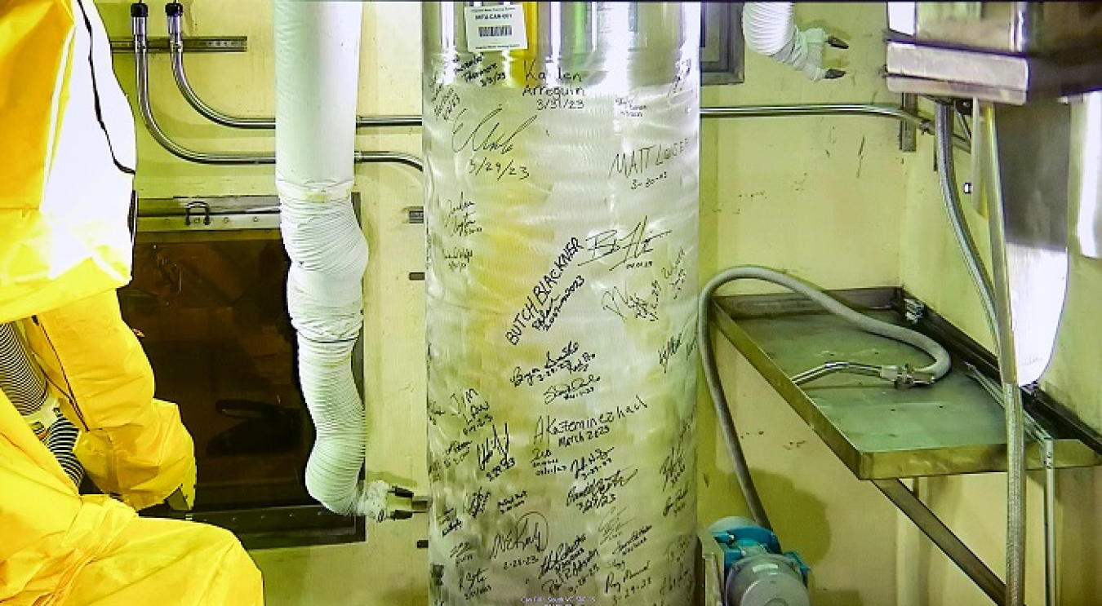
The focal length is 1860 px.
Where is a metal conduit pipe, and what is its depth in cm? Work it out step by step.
Position in the image: (369, 123)
Edges: (176, 79), (964, 140)
Apparent span = √((964 − 176)² + (140 − 79)²) = 790 px
Physical span ≈ 191.6 cm
Distance = focal length × physical span / apparent span = 1860 × 191.6 / 790 = 451.1 cm
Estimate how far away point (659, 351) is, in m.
3.704
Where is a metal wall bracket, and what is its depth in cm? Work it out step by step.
Position in the image: (188, 44)
Edges: (112, 46), (248, 44)
Apparent span = √((248 − 112)² + (46 − 44)²) = 136 px
Physical span ≈ 33.0 cm
Distance = focal length × physical span / apparent span = 1860 × 33.0 / 136 = 451.3 cm
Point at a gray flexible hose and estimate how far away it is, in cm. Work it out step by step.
Position in the image: (824, 303)
Edges: (712, 402), (862, 314)
Apparent span = √((862 − 712)² + (402 − 314)²) = 174 px
Physical span ≈ 44.3 cm
Distance = focal length × physical span / apparent span = 1860 × 44.3 / 174 = 473.6 cm
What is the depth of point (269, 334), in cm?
473.1
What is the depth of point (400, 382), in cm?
480.3
